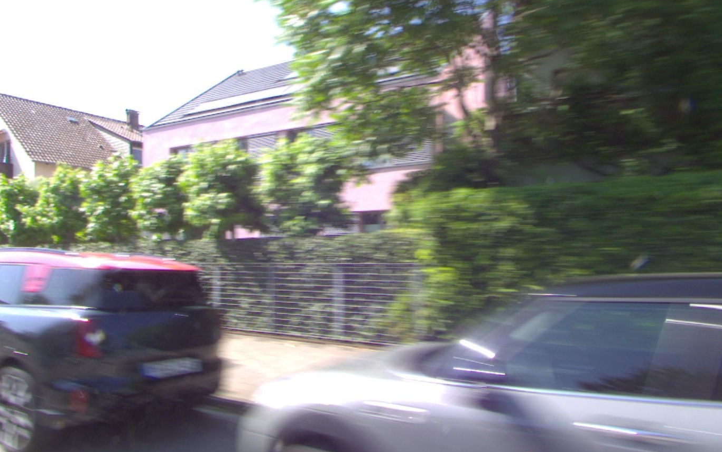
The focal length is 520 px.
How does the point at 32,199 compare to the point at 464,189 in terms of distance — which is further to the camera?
the point at 32,199

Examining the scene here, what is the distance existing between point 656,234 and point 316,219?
17.5 feet

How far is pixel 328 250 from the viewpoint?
347 inches

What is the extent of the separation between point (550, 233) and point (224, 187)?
6220 millimetres

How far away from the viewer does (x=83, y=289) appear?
13.8ft

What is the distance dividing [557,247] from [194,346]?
456cm

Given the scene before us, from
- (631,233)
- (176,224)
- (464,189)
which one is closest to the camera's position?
(631,233)

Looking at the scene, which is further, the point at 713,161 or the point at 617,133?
the point at 617,133

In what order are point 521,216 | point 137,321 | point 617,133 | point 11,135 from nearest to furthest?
point 137,321 < point 521,216 < point 617,133 < point 11,135

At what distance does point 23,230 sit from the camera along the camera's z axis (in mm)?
15061

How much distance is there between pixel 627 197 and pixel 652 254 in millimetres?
705

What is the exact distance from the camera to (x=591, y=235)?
6325 millimetres

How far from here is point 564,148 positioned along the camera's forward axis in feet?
34.4

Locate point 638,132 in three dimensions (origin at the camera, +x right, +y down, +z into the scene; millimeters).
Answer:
(5176, -1666, 9875)

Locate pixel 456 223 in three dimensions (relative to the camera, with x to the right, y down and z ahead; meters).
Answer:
(1.34, -0.03, 7.25)

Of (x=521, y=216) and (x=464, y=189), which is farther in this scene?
(x=464, y=189)

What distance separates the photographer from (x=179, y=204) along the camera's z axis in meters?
11.3

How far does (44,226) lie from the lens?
47.0 ft

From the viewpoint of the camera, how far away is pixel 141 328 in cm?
418

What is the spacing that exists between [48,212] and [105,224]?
252cm

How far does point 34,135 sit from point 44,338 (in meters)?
32.5

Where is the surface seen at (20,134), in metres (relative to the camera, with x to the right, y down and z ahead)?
(-19.75, -5.08, 30.31)

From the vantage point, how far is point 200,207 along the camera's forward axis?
10087 mm
